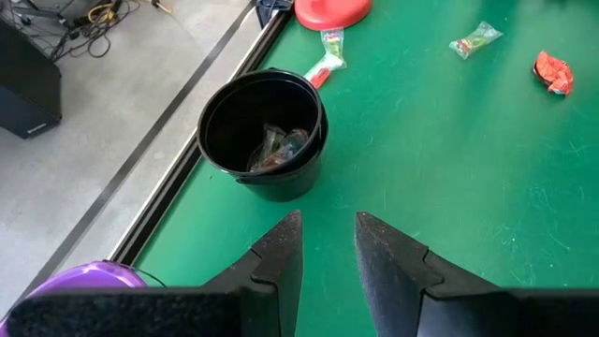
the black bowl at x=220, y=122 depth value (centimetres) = 39
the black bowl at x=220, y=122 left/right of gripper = left
